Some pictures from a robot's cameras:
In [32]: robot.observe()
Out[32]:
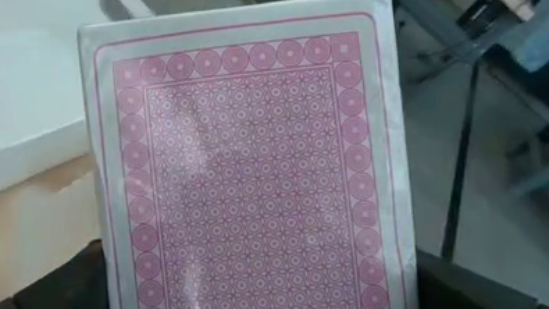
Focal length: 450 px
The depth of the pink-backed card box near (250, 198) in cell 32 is 9 cm.
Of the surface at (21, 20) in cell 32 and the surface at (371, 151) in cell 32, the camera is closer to the surface at (371, 151) in cell 32.
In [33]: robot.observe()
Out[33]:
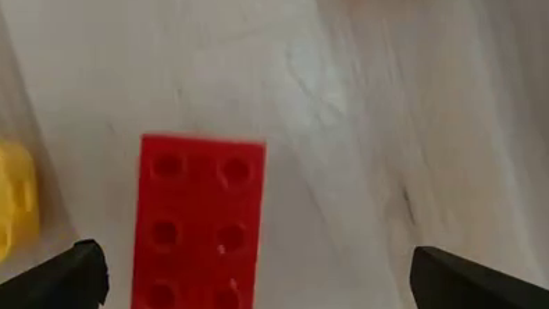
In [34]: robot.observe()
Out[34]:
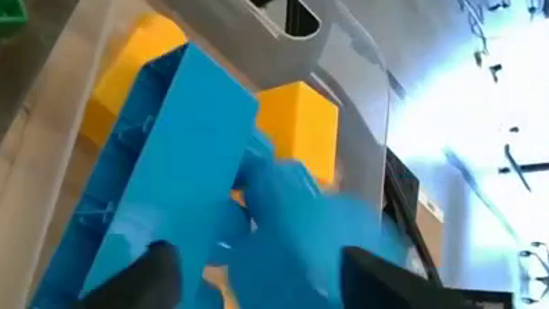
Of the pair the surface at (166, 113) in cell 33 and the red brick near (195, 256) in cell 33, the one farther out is the surface at (166, 113) in cell 33.
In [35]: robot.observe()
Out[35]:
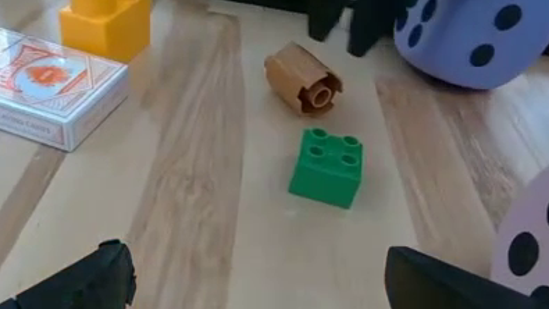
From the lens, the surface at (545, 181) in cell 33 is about 15 cm away.
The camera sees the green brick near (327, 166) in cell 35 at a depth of 23 cm.
